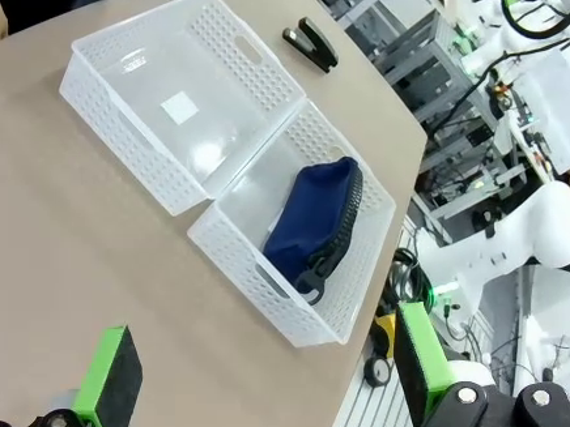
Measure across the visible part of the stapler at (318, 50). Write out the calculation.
Real span ≈ 9.7 cm
Endpoints: (298, 30), (334, 65)
Span in pixels = sqrt((334 - 298)^2 + (65 - 30)^2) = 50 px
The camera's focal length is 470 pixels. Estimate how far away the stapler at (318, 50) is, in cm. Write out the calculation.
Depth = focal length * real span / span in pixels = 470 * 9.7 / 50 = 91.2 cm
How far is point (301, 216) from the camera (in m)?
0.597
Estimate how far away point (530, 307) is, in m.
2.866
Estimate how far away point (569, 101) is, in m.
2.270
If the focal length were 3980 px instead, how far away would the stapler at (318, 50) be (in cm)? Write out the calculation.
Depth = focal length * real span / span in pixels = 3980 * 9.7 / 50 = 772.1 cm
